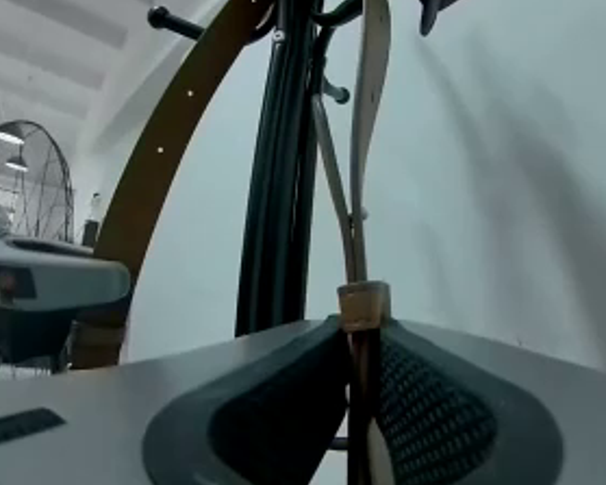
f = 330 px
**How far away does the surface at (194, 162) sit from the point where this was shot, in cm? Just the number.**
114

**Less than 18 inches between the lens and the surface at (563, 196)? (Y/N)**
Y.

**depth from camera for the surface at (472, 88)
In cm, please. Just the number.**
40

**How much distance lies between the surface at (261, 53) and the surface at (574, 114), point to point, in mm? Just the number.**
874

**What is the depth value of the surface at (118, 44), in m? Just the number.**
3.49

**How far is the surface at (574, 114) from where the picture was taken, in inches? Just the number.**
12

